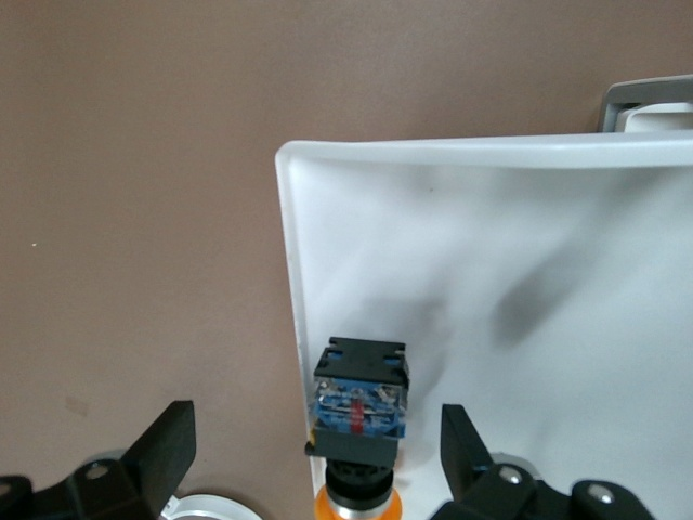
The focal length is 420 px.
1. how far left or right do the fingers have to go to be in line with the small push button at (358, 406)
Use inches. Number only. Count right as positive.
+0.6
